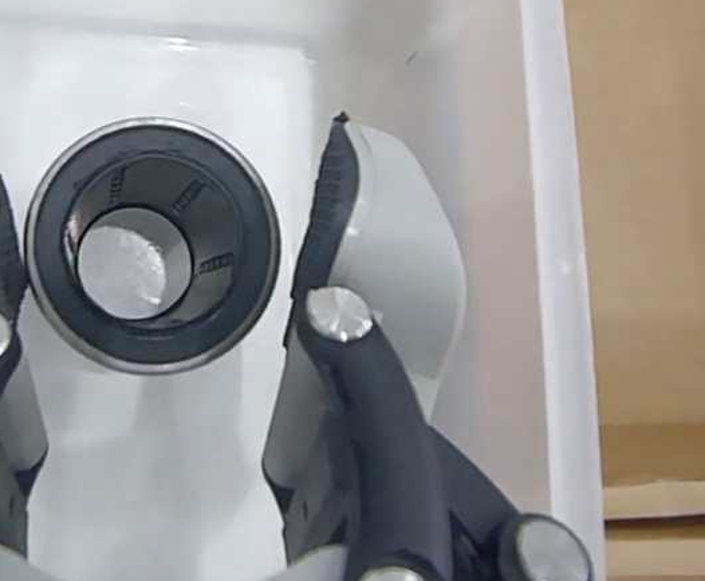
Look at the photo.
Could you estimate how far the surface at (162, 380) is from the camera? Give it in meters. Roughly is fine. 0.19 meters
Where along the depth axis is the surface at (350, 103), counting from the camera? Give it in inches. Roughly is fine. 8 inches
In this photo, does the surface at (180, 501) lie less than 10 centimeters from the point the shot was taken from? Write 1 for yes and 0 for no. 0
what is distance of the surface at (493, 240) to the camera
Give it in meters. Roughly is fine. 0.13 meters
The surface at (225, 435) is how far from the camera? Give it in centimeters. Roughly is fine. 20 centimeters
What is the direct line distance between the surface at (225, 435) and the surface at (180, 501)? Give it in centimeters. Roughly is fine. 2 centimeters
